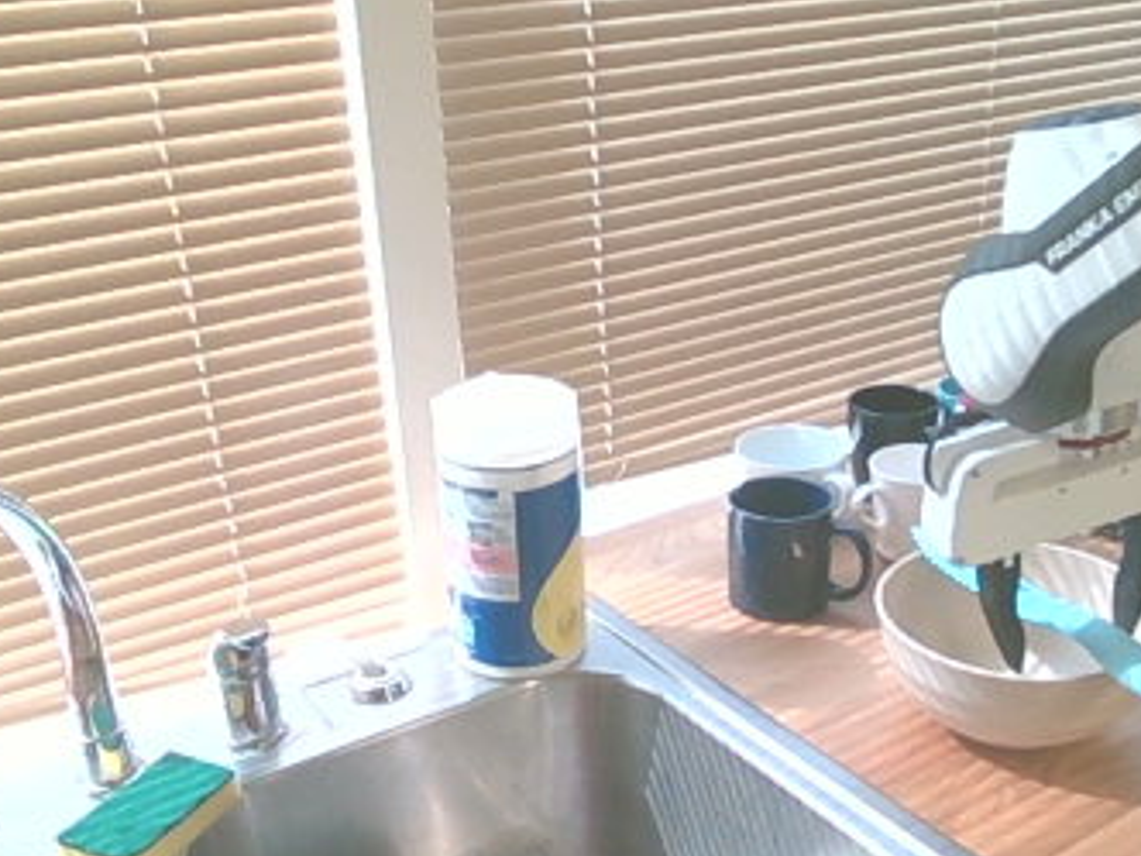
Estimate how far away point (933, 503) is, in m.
0.81
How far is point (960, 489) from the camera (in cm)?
79.1
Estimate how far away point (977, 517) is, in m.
0.80
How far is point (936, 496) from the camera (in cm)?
80.3
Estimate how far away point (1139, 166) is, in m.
0.55
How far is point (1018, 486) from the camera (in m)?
0.81
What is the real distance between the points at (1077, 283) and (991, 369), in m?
0.07
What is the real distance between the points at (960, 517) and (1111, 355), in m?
0.19
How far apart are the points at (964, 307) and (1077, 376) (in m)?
0.06
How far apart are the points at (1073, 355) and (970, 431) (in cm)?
18.2
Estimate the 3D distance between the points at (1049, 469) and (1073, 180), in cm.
17.8
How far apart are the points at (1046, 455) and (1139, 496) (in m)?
0.08
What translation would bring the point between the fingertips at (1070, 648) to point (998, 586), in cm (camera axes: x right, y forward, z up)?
-6.5, -5.4, 4.5
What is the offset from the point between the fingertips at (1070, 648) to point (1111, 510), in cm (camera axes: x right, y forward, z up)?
0.3, -5.9, 9.1
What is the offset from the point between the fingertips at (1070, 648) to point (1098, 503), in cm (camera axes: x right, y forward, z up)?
-0.8, -6.5, 9.5
